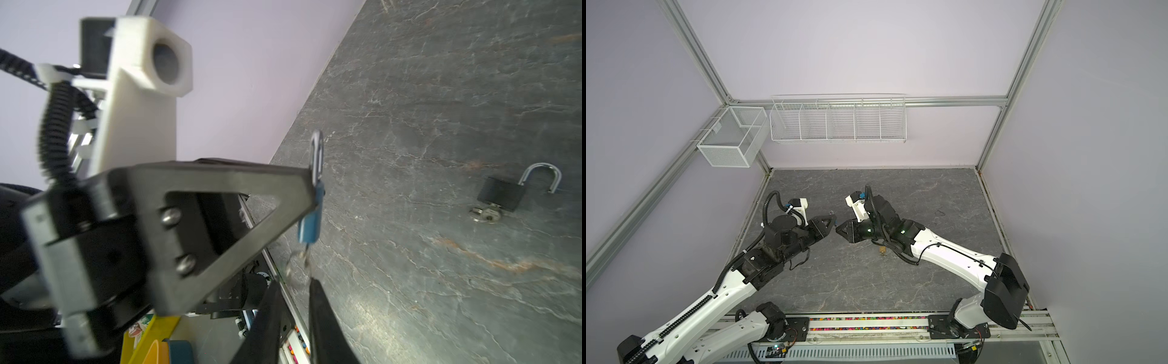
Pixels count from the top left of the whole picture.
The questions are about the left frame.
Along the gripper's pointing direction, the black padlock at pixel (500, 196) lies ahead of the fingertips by 130 mm.
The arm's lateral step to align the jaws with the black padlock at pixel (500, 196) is 234 mm right.
